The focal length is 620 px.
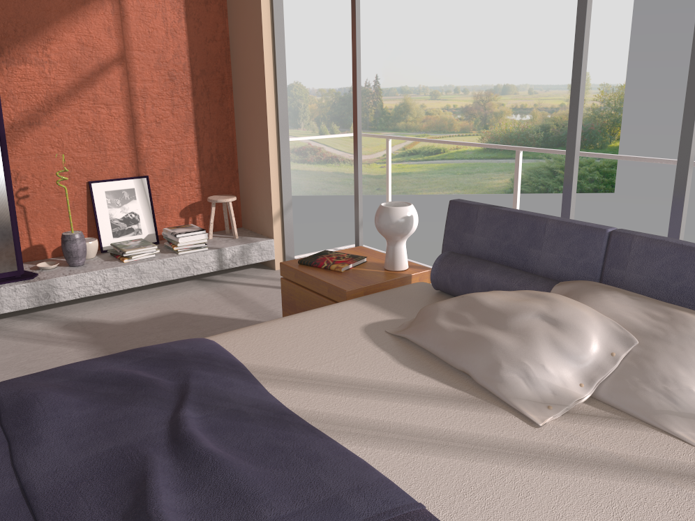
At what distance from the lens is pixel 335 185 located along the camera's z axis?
22.1m

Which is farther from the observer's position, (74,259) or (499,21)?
(499,21)

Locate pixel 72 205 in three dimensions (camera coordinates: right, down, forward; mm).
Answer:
(-2089, -419, 4713)

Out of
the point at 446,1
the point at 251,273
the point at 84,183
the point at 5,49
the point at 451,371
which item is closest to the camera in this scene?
the point at 451,371

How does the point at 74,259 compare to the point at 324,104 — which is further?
the point at 324,104

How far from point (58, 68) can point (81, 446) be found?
3.67m

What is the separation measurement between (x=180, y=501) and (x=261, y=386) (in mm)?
621

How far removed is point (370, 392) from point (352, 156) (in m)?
20.2

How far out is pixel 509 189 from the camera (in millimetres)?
21721

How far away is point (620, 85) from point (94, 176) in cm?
1992

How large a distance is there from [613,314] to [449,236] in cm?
107

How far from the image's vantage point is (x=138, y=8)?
469 cm

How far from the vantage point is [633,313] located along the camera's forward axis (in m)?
1.99

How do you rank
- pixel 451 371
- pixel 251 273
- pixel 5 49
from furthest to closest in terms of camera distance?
pixel 251 273, pixel 5 49, pixel 451 371

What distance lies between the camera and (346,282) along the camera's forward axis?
3.03 m

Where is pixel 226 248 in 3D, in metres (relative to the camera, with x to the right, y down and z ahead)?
(-0.96, -0.09, 4.91)

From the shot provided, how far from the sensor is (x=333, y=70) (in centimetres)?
2100

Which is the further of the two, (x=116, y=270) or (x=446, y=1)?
(x=446, y=1)

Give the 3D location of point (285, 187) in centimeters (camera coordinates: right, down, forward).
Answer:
(-51, -59, 507)

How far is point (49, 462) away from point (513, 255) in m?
1.90

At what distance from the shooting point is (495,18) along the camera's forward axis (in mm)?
20217

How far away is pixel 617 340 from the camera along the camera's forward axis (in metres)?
1.91

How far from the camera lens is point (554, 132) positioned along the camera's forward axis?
69.2 ft
